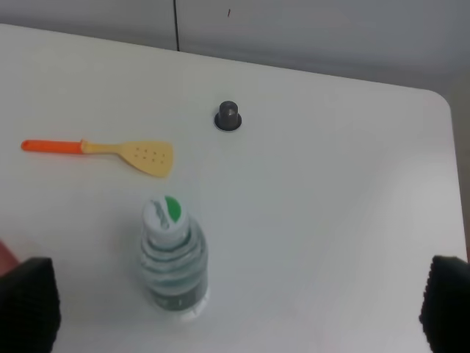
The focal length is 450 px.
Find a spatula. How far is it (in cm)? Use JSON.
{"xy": [103, 151], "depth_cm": 52.7}
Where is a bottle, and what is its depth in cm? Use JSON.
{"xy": [174, 258], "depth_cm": 33.5}
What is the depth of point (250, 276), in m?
0.473
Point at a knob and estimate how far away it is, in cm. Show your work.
Location: (228, 116)
Opposite edges: (227, 101), (227, 131)
Span in the image = 131 − 101 = 30 px
True span ≈ 3.8 cm
Distance = focal length × true span ÷ span in the image = 450 × 3.8 ÷ 30 = 57.0 cm
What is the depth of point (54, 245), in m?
0.475
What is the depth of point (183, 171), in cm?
53.4
